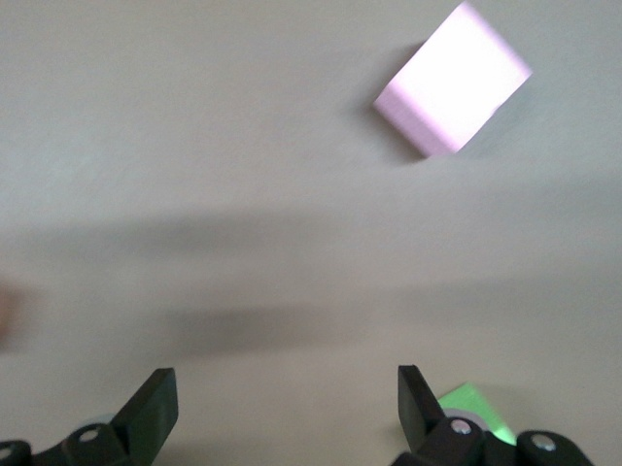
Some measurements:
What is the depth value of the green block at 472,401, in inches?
Around 11.7 in.
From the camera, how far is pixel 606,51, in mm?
Around 275 mm.
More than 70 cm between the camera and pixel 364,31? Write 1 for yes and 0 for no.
0
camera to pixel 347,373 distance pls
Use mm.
Around 312 mm.
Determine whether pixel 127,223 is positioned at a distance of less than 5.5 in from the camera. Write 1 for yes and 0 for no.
0
